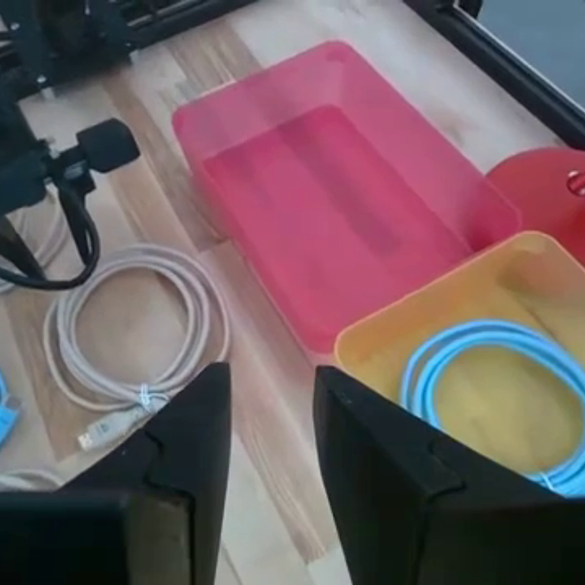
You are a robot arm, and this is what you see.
Sideways distance, fingertips to the yellow tray at (467,301)? Answer: right: 18.5 centimetres
How far away from the fingertips is the pink tray at (329,179)? Answer: 42.5 centimetres
50 centimetres forward along the gripper axis — would that still leave it short of the yellow tray at (467,301)? Reply YES or NO. Answer: NO
